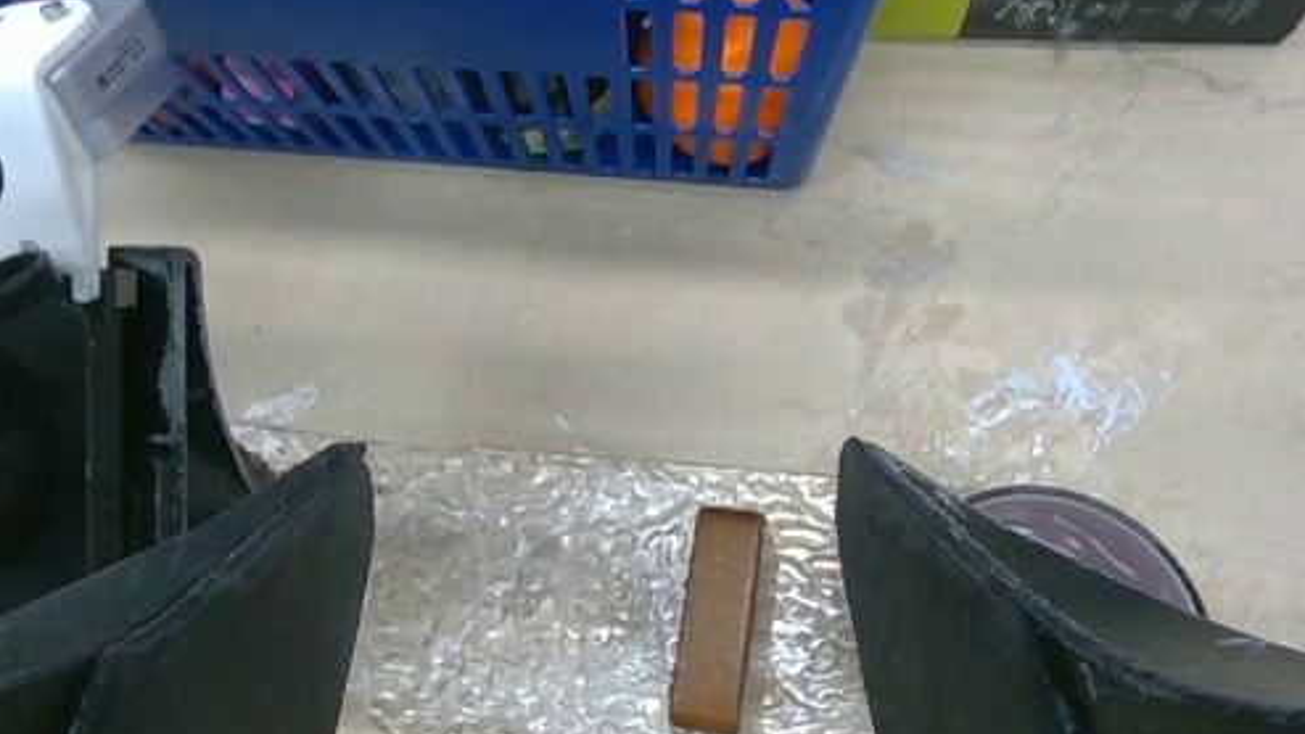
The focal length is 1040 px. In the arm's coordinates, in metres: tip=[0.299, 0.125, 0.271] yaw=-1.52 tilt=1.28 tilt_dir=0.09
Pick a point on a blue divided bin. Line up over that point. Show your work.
Blue divided bin: pixel (434, 6)
Spot straight below the gripper: (672, 615)
Error right in the picture ≈ -0.069 m
Error up in the picture ≈ 0.184 m
Picture right, in the arm's axes = (cos(yaw), sin(yaw)) = (cos(-1.52), sin(-1.52)) = (0.051, -0.999)
Picture up, in the arm's axes = (-sin(yaw), cos(yaw)) = (0.999, 0.051)
Move = error right * picture right + error up * picture up = -0.069 * (0.051, -0.999) + 0.184 * (0.999, 0.051) = (0.180, 0.078) m
Target = tip + move = (0.299, 0.125) + (0.180, 0.078) = (0.479, 0.203) m
Length of the move = sqrt(0.180^2 + 0.078^2) = 0.196 m
Already lined up (within 0.02 m)? 0.196 >= 0.02, so no
